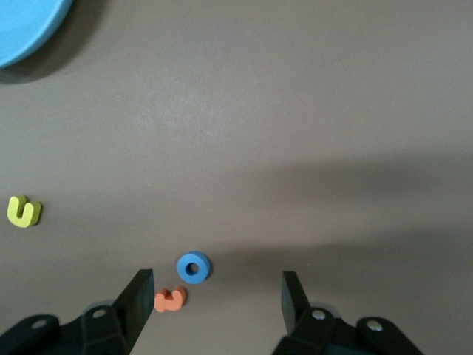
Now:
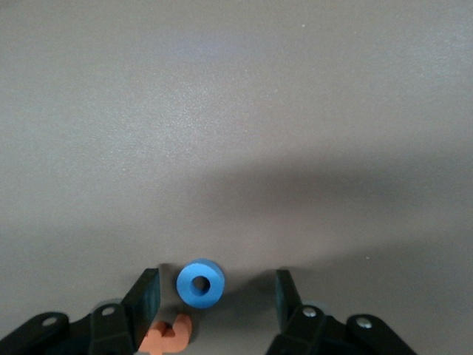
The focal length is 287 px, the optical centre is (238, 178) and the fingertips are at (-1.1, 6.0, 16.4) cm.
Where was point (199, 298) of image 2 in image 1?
[191, 276]
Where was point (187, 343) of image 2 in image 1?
[181, 305]
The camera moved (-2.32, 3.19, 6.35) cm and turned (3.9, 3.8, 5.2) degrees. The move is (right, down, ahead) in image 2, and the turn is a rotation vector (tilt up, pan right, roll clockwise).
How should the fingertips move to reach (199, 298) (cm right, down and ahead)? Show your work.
In image 1: (191, 276)
Lens distortion: small
Corrected for the turn = (191, 276) rotated by (-3.9, -3.8, -5.2) degrees = (180, 305)
Disparity in x = 180 - 199 = -19 px
Pixels from centre = 180 - 238 = -58 px
Depth = (focal length × move right - pixels from centre × move ahead) / disparity = (287 × (-2.32) - (-58) × 6.35) / (-19) = (-665.84 - (-368.3)) / (-19) = -297.54 / (-19) = 15.7 cm
Right of the camera = (x - centre x) × depth / focal length = (199 - 238) × 15.7 / 287 = -2.1 cm
Down from the camera = (y - centre y) × depth / focal length = (298 - 178) × 15.7 / 287 = 6.6 cm
Offset = (right, down, depth) - fingertips = (-2.1, 6.6, 15.7) - (-1.1, 6.0, 16.4) = (-1.0, 0.6, -0.7) cm
Between the fingers? yes
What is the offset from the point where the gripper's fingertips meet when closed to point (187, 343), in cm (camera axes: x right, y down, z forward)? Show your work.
In image 1: (181, 305)
Lens distortion: small
Corrected for the turn = (181, 305) rotated by (-3.9, -3.8, -5.2) degrees = (172, 337)
Disparity in x = 172 - 187 = -15 px
Pixels from centre = 172 - 238 = -66 px
Depth = (focal length × move right - pixels from centre × move ahead) / disparity = (287 × (-2.32) - (-66) × 6.35) / (-15) = (-665.84 - (-419.1)) / (-15) = -246.74 / (-15) = 16.4 cm
Right of the camera = (x - centre x) × depth / focal length = (187 - 238) × 16.4 / 287 = -2.9 cm
Down from the camera = (y - centre y) × depth / focal length = (343 - 178) × 16.4 / 287 = 9.4 cm
Offset = (right, down, depth) - fingertips = (-2.9, 9.4, 16.4) - (-1.1, 6.0, 16.4) = (-1.8, 3.4, 0.0) cm
Between the fingers? no
